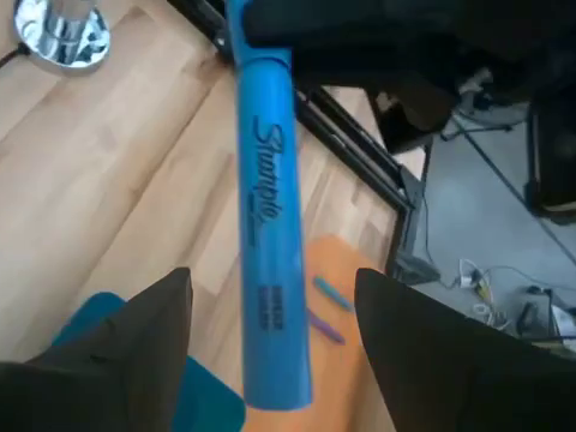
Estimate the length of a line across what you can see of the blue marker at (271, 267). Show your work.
Real span ≈ 9.6 cm
Endpoints: (262, 49), (278, 409)
Span in the image = √((278 - 262)² + (409 - 49)²) = 360 px
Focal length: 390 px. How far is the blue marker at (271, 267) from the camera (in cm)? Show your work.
Depth = focal length × real span / span in the image = 390 × 9.6 / 360 = 10.4 cm
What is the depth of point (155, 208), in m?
0.44
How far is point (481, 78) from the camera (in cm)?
13.6
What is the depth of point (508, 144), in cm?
332.1
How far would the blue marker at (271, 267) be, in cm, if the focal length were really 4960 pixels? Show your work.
Depth = focal length × real span / span in the image = 4960 × 9.6 / 360 = 132.3 cm
